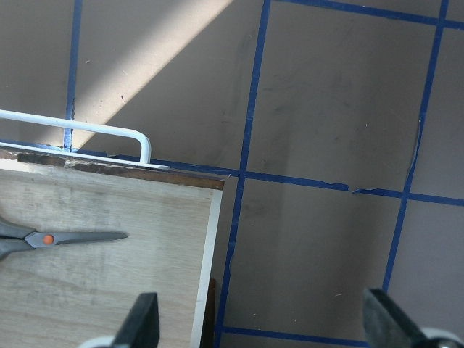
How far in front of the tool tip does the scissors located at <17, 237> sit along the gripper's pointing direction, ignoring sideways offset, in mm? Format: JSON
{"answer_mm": 181}
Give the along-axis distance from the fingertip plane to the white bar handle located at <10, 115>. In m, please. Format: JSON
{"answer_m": 0.166}
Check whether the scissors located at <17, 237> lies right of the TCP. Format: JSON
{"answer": false}
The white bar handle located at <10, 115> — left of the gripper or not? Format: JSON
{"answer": true}
